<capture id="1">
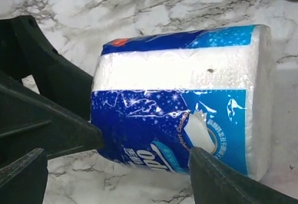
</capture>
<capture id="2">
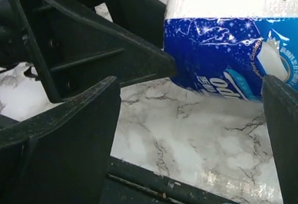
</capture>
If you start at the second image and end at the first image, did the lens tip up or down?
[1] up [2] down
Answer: 1
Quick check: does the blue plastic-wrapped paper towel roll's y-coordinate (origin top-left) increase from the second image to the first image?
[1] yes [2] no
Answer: 1
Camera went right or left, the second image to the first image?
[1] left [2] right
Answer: 2
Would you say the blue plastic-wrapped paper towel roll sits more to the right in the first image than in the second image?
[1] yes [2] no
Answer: 2
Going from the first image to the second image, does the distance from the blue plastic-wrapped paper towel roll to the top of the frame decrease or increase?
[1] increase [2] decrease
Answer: 2
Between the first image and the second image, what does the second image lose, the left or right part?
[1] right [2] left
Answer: 1
